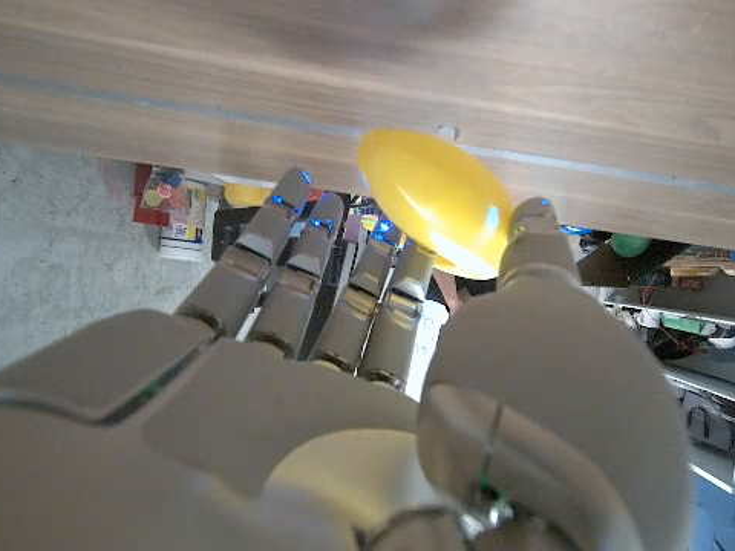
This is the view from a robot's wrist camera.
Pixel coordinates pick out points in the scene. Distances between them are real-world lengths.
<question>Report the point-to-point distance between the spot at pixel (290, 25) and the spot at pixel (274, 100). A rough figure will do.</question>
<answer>10 cm</answer>
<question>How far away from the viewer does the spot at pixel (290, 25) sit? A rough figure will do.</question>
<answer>18 cm</answer>
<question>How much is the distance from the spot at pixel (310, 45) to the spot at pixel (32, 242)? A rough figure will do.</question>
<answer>74 cm</answer>
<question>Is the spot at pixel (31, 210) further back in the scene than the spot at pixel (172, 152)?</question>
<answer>yes</answer>
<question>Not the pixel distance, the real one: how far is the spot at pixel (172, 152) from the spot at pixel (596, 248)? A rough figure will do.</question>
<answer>102 cm</answer>
